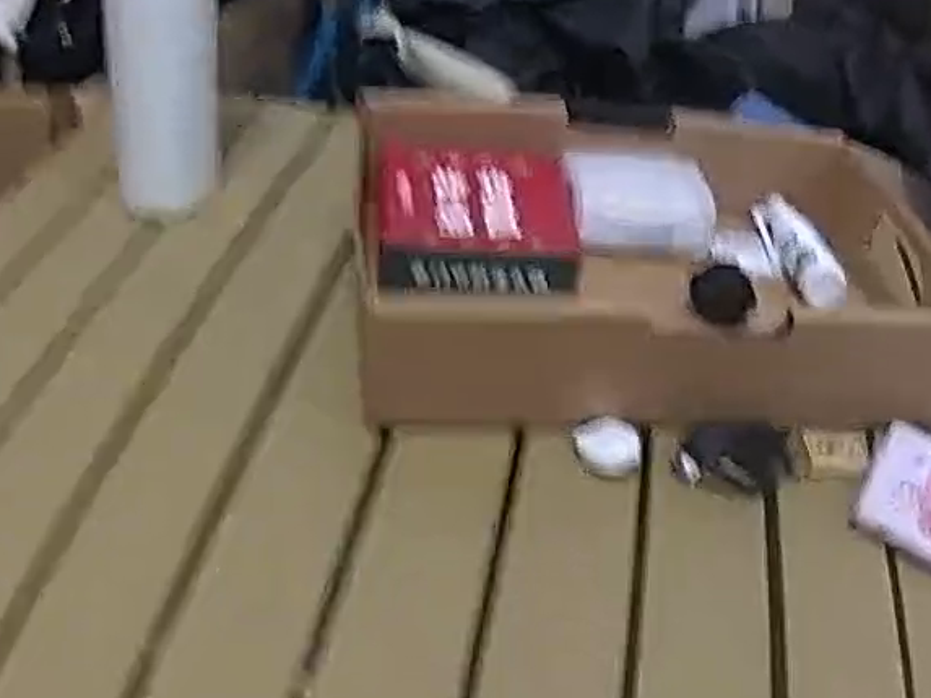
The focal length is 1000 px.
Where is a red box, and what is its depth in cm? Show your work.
Location: (476, 215)
Endpoints: (366, 212), (577, 214)
Span in pixels = √((577 − 366)² + (214 − 212)²) = 211 px
Actual span ≈ 11.4 cm
Depth = focal length × actual span ÷ span in pixels = 1000 × 11.4 ÷ 211 = 54.0 cm
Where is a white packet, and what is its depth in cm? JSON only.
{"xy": [634, 202], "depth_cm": 54.7}
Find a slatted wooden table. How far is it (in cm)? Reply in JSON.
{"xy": [322, 588], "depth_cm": 38.5}
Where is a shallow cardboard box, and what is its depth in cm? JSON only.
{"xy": [671, 369], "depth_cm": 43.8}
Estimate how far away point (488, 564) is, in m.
0.40
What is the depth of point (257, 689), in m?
0.35
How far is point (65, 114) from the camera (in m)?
0.66
